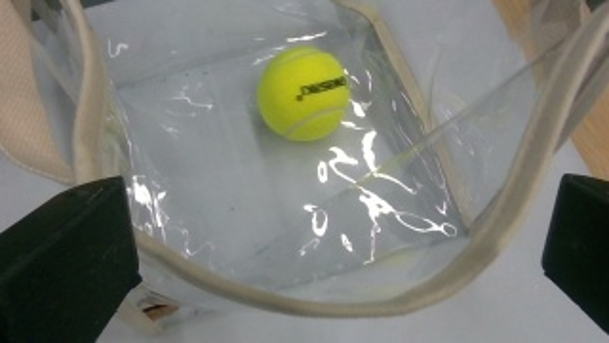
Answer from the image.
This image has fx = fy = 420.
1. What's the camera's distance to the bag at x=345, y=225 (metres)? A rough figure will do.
0.31 metres
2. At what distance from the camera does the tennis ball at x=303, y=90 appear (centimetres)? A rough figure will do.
28 centimetres
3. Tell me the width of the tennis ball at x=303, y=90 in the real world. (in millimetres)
66 millimetres
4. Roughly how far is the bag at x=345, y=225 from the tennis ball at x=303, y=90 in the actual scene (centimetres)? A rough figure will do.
10 centimetres
